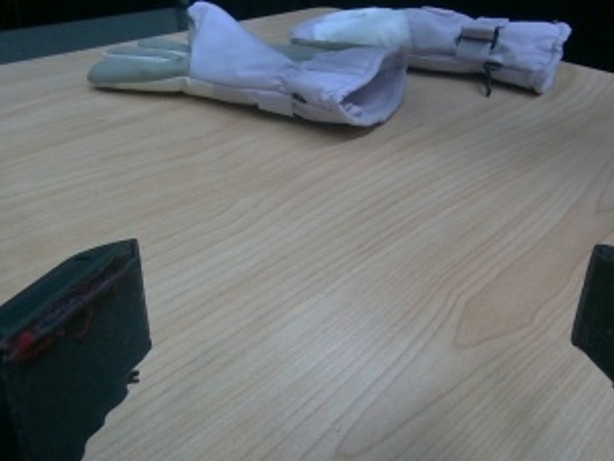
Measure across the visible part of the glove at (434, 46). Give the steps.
Actual size ≈ 23.7 cm
Edge pixels: (291, 30), (558, 61)
Size in pixels = √((558 − 291)² + (61 − 30)²) = 269 px
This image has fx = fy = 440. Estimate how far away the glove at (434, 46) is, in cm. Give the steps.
Depth = focal length × actual size ÷ size in pixels = 440 × 23.7 ÷ 269 = 38.8 cm
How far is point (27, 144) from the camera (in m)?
0.28
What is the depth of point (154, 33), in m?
1.62
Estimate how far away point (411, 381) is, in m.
0.15
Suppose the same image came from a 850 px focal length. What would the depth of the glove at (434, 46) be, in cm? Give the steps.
Depth = focal length × actual size ÷ size in pixels = 850 × 23.7 ÷ 269 = 74.9 cm
